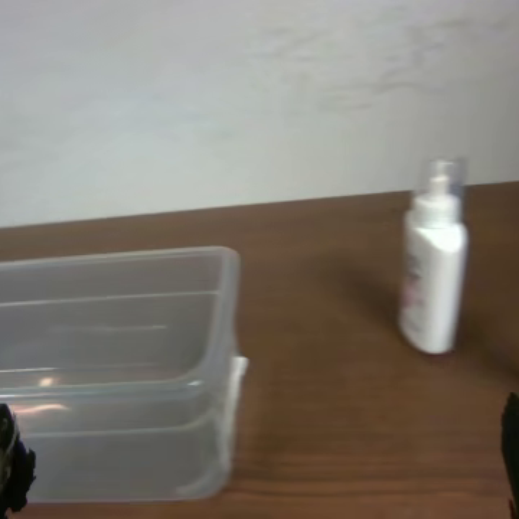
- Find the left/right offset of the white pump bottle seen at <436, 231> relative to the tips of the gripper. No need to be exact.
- right by 12cm
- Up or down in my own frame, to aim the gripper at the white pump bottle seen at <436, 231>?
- down
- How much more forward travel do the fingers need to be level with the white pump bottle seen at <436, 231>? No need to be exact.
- 21cm
